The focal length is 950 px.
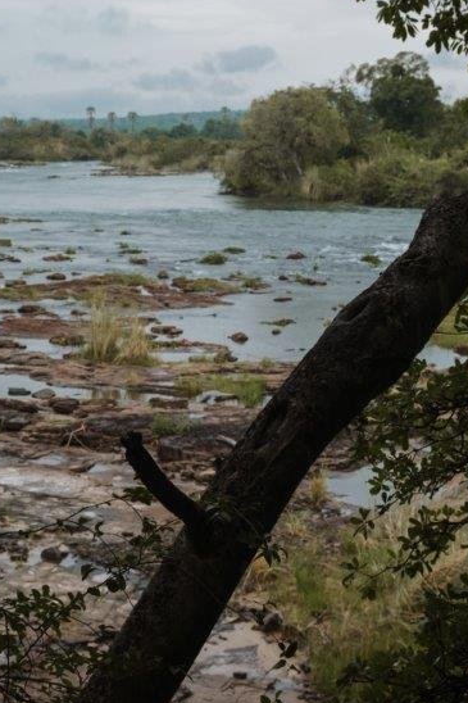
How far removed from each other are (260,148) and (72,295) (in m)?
34.2

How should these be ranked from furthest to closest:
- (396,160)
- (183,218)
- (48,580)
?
(396,160)
(183,218)
(48,580)

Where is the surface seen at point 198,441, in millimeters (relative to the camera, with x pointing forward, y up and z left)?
(10415, -954, 395)

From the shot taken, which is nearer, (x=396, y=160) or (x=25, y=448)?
(x=25, y=448)

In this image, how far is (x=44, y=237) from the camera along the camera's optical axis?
33452mm

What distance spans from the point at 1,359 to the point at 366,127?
42.2m

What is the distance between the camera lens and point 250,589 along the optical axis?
7335 mm

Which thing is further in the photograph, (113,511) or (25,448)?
(25,448)

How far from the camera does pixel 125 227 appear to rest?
3724cm

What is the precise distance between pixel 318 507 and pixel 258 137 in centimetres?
4617

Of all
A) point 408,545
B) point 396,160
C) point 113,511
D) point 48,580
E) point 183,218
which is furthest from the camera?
point 396,160

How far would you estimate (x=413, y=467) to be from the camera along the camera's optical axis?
3170mm

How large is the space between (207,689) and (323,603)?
4.38 ft

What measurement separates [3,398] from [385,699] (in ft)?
32.4

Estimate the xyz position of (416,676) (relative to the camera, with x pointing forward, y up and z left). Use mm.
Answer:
(2510, -793, -443)

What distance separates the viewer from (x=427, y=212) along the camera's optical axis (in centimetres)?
243

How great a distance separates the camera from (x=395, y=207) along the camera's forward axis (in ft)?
153

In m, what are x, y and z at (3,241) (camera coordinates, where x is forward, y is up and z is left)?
(30.91, 3.61, 7.65)

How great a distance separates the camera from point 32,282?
23.2 m

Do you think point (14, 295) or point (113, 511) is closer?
point (113, 511)

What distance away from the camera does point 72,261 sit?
1076 inches

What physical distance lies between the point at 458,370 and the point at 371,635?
3878 mm

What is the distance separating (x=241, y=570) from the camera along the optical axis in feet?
6.45
